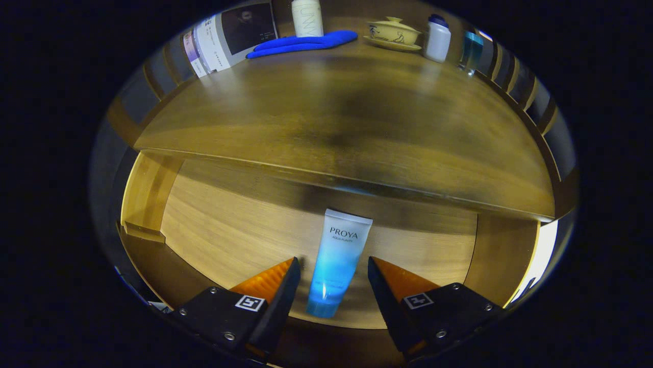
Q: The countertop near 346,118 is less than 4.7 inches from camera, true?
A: Yes.
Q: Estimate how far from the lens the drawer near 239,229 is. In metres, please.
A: 0.173 metres.
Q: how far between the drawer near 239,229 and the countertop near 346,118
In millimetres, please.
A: 179 millimetres.
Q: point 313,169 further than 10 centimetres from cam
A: No.
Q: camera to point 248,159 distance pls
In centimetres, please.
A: 6.9 centimetres.
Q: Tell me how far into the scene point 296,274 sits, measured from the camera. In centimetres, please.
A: 12.8 centimetres.
